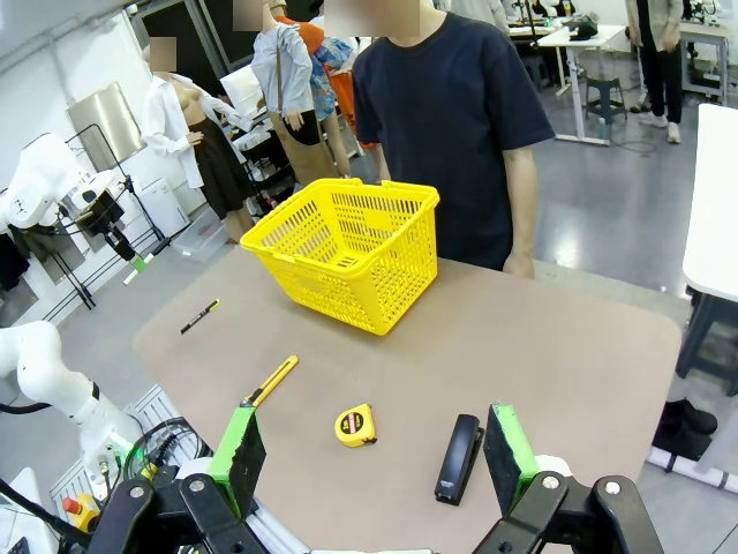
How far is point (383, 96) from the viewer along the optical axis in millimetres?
816

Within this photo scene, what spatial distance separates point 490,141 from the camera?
786mm

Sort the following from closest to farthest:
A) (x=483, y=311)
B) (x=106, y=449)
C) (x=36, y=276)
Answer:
(x=483, y=311)
(x=106, y=449)
(x=36, y=276)

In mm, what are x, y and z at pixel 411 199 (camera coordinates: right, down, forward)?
(78, -165, 773)

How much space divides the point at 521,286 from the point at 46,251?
4100 mm

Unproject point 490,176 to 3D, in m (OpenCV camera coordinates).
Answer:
(0.255, -0.233, 0.836)

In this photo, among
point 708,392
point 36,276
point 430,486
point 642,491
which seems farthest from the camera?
point 36,276

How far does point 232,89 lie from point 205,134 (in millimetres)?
765

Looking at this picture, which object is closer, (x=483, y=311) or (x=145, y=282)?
(x=483, y=311)

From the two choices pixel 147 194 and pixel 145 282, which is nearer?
pixel 145 282

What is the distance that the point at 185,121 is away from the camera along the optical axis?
2088 mm

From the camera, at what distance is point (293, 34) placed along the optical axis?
1871 millimetres

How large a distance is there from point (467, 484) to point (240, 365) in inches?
20.64

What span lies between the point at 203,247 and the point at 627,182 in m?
3.313

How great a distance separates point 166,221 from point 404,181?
361.1cm

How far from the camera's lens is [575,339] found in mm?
618

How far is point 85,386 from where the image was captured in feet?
2.714

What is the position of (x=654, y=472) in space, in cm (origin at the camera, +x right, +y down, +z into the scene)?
(98.4, 64.1, 110.7)

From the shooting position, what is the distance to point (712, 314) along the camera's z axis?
1.136m

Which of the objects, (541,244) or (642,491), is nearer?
(642,491)

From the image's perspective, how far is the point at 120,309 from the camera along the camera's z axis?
313.8 cm

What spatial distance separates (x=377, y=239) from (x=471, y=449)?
1.734 feet

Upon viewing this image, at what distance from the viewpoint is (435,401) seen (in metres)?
0.623
